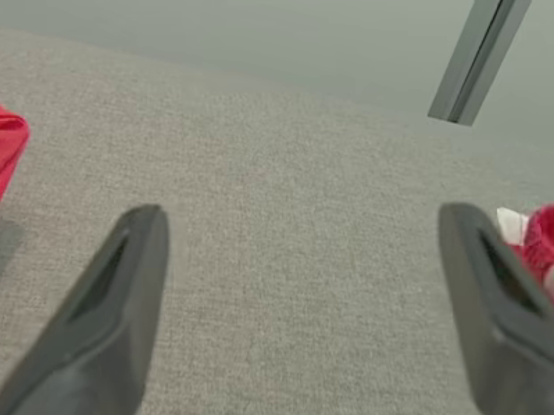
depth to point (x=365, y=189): 36.0cm.
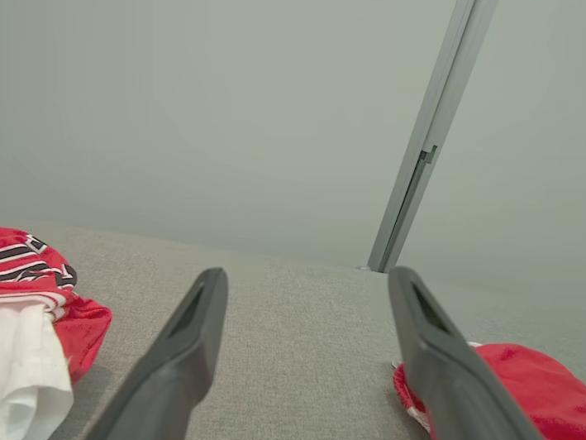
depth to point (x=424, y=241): 81.4cm.
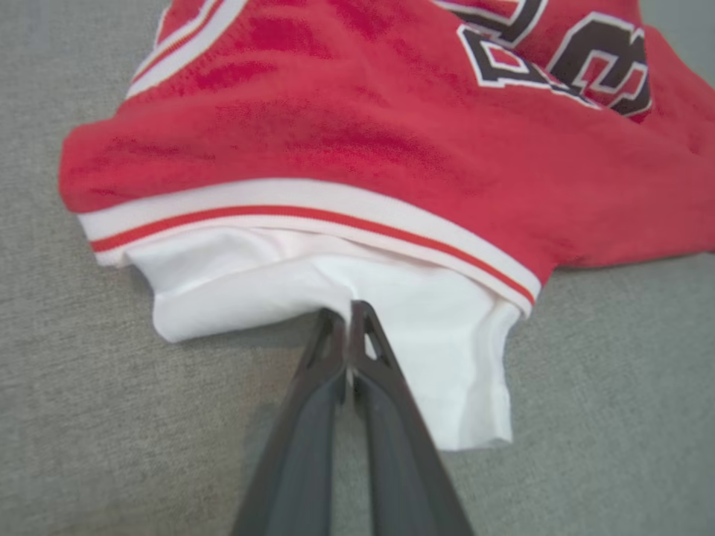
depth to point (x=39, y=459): 10.1cm.
